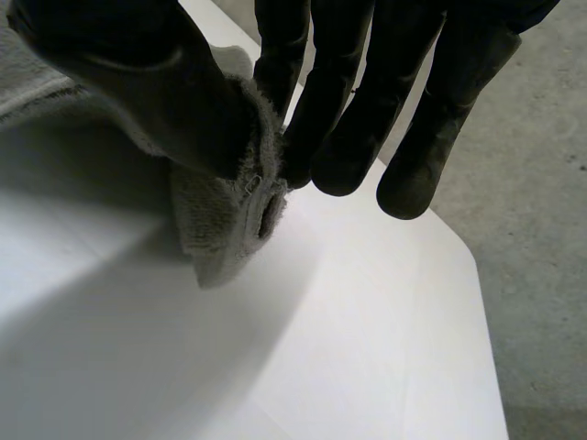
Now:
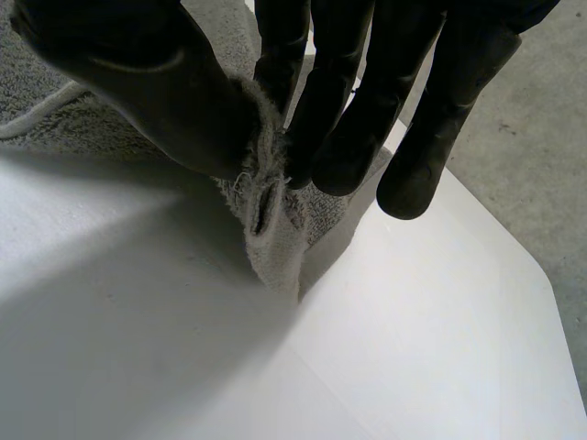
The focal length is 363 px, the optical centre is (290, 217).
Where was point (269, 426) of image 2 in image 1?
out of view
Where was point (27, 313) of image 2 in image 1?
out of view
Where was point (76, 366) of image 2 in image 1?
out of view
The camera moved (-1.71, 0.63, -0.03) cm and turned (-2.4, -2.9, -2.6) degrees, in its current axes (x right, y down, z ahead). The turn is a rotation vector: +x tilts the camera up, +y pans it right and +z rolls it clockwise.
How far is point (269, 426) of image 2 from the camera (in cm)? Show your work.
Same point in image 1: out of view, so can't triangulate
Depth by eye ≈ 15.1 cm
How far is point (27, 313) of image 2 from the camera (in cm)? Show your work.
Same point in image 1: out of view, so can't triangulate
Depth by eye ≈ 12.5 cm
